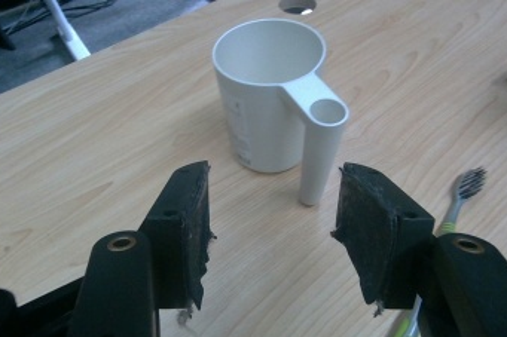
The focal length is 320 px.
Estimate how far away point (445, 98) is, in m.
0.311
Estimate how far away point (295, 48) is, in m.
0.241
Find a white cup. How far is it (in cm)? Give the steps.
Position in the image: (278, 126)
Opposite edges: (266, 19), (307, 203)
Apparent size = sqrt((307 - 266)**2 + (203 - 19)**2) = 189 px
Real size ~ 14.0 cm
Depth = focal length * real size / apparent size = 320 * 14.0 / 189 = 23.7 cm
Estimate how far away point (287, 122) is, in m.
0.217
